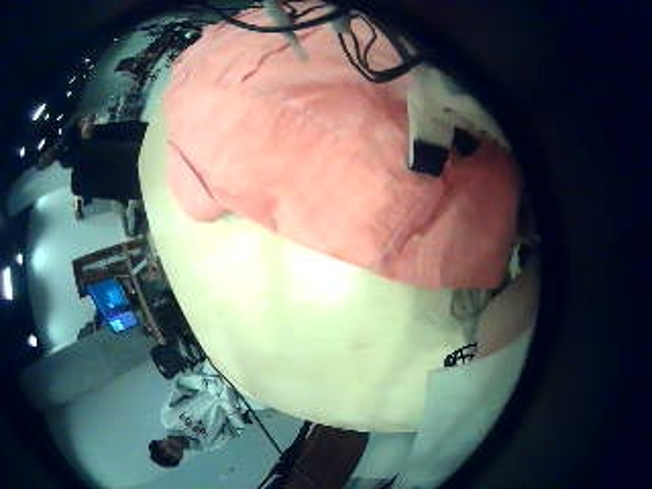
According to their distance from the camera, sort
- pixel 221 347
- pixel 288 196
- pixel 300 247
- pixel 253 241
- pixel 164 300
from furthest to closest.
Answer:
pixel 164 300 > pixel 221 347 > pixel 253 241 > pixel 300 247 > pixel 288 196

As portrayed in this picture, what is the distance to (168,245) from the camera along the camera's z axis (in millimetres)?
285

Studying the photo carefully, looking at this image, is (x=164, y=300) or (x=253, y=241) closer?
(x=253, y=241)

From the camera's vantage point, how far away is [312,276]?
112 mm

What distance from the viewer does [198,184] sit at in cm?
13.9

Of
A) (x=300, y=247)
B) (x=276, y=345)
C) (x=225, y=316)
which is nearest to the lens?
(x=300, y=247)

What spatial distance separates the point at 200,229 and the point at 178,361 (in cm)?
191.9

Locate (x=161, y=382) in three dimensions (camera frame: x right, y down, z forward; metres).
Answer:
(-1.296, 1.380, 1.372)

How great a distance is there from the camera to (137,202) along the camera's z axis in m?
0.69

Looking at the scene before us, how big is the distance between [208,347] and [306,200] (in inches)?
14.87

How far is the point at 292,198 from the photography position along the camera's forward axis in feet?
0.29

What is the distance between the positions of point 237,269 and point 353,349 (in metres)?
0.14

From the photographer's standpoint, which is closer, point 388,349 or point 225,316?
point 388,349

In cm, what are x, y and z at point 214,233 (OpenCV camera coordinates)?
(-6.0, -4.4, 17.0)

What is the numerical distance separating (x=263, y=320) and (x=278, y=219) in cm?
11.4

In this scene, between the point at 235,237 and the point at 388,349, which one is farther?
the point at 235,237

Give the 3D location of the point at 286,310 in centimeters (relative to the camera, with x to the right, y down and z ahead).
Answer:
(1.9, 3.7, 14.0)

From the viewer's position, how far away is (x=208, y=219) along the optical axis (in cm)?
15.1

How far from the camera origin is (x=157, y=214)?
0.28 meters

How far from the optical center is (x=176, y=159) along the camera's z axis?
0.525 feet

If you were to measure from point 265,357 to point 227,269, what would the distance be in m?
0.13

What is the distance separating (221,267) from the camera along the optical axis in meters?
0.18

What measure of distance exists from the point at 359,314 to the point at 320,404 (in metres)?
0.16
